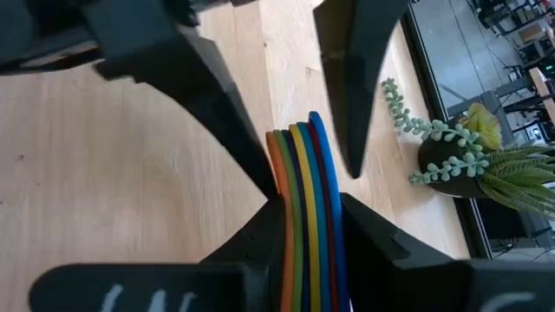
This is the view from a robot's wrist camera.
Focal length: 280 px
Q1. Hey, is the layered handles at (290, 208) within 0.03 m of your fingertips right now? Answer yes or no.
A1. yes

